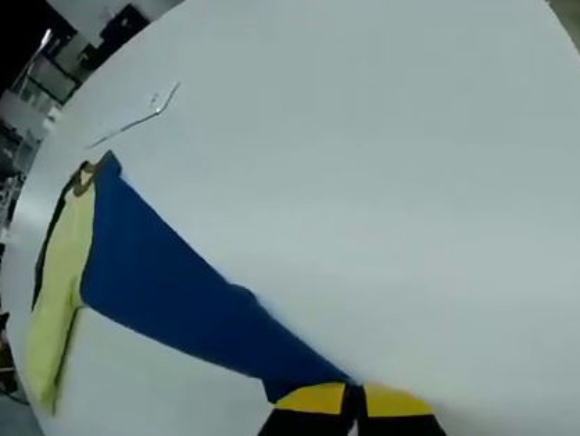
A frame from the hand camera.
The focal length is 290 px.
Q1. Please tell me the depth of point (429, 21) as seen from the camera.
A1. 20.3 cm, roughly.

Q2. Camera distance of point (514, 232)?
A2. Roughly 11.5 cm from the viewpoint.

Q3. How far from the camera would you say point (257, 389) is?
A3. Somewhere near 14.7 cm.

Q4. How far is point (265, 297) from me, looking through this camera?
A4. Point (265, 297) sits about 16.6 cm away.

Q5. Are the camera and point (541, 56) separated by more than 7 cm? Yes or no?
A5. yes

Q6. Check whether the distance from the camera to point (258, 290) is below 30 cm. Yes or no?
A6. yes

